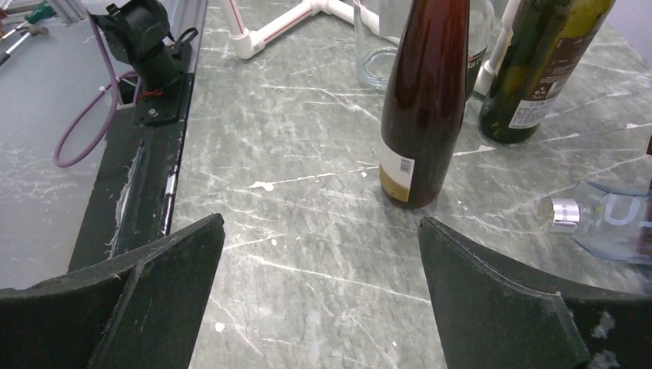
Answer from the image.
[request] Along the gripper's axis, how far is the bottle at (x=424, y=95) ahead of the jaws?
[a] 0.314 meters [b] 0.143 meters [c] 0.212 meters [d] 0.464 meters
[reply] b
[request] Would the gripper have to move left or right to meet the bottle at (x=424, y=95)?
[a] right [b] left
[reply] a
